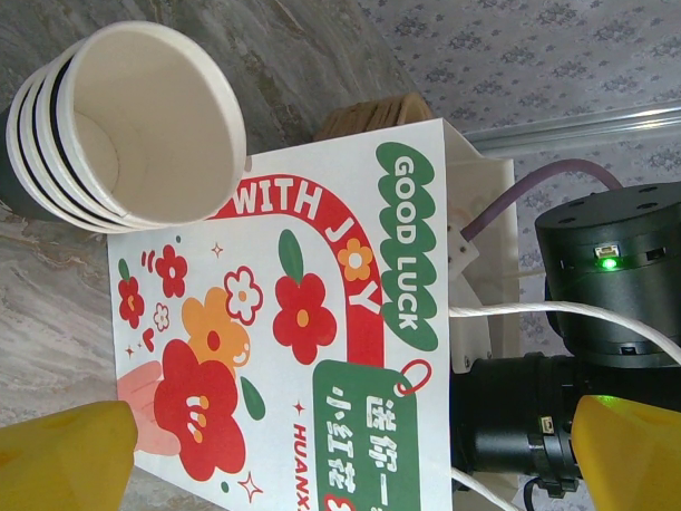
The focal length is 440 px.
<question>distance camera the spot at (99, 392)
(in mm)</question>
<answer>about 325 millimeters</answer>
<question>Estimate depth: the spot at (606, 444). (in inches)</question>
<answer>about 3.2 inches</answer>
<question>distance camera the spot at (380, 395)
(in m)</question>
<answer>about 0.201 meters</answer>
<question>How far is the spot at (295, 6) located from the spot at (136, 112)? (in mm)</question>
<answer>about 332 millimeters</answer>
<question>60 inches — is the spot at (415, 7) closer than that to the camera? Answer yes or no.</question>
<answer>yes</answer>
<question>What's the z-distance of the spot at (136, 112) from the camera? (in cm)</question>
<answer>about 24.8 centimeters</answer>
